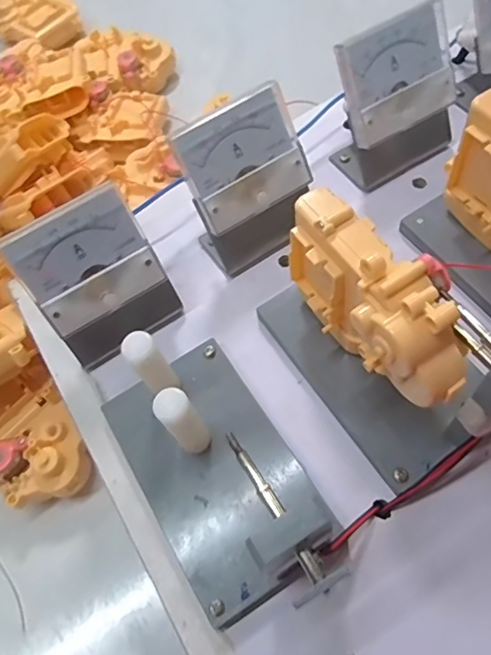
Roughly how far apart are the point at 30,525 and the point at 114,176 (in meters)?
0.255

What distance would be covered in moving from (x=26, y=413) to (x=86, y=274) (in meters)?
0.118

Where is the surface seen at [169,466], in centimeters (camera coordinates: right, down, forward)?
(-3.6, 6.7, 24.6)

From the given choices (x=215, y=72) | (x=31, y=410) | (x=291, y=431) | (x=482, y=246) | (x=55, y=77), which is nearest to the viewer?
(x=291, y=431)

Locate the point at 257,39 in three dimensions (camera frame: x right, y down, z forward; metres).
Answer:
(0.012, -0.293, 0.537)

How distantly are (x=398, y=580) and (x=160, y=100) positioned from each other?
1.382 ft

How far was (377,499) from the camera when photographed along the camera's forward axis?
0.778ft

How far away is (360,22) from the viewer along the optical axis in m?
0.522

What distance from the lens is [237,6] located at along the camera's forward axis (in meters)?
0.562

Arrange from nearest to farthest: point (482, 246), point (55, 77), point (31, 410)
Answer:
point (482, 246) < point (31, 410) < point (55, 77)

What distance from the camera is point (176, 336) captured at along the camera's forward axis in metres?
0.288

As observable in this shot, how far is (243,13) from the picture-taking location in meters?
0.556

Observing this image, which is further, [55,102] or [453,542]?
[55,102]

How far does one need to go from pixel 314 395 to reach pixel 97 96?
0.350m

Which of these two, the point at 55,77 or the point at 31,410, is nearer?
the point at 31,410

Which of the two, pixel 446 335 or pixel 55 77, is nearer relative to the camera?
pixel 446 335

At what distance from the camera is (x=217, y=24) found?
551 millimetres

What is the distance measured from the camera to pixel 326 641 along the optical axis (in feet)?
0.695

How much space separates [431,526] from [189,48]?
1.662 ft

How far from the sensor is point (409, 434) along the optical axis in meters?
0.244

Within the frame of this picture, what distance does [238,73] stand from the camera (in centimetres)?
51.4

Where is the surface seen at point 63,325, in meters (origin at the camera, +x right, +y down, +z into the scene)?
(-0.092, -0.001, 0.260)

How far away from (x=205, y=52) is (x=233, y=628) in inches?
20.33
